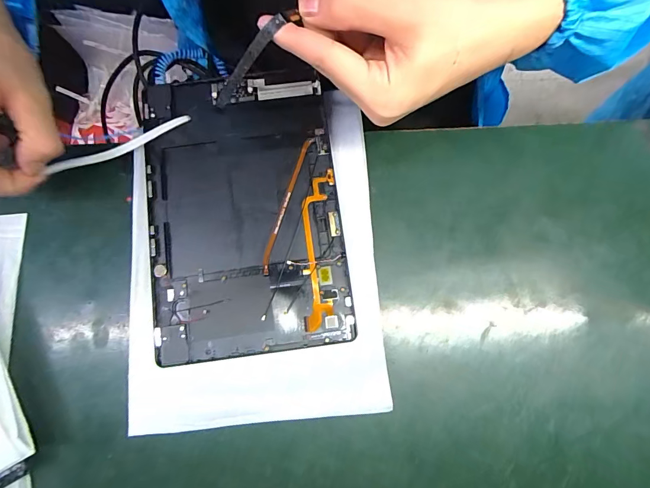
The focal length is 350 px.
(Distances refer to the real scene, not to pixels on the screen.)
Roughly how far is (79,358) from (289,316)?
169mm

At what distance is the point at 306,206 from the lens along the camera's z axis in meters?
0.288

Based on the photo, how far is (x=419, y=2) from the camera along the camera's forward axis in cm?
18.7

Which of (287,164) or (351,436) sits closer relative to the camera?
(351,436)

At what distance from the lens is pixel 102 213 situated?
0.291 meters

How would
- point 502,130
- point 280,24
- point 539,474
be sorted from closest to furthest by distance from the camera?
1. point 280,24
2. point 539,474
3. point 502,130

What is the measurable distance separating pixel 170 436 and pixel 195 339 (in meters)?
0.074

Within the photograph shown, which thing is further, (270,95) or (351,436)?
(270,95)

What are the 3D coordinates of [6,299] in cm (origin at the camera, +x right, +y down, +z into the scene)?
(-24.8, 4.3, 27.1)

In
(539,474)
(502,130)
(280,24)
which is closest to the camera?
(280,24)

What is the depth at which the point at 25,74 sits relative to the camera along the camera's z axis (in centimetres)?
23.2

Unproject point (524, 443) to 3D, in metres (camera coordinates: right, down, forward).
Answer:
(0.151, 0.151, 0.263)

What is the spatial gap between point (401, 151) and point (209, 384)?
0.803ft

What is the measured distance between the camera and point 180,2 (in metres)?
0.254

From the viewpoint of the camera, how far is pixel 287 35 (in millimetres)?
203

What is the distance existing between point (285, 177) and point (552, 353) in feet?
0.840

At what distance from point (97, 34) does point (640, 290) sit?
0.776 m

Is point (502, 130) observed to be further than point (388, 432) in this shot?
Yes

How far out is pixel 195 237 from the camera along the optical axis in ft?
0.939

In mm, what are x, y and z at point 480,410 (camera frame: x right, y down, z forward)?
(119, 127, 266)

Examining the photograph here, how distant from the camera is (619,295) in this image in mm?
279

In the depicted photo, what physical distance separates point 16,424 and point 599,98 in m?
1.290

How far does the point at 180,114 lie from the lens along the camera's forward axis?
30.1 cm
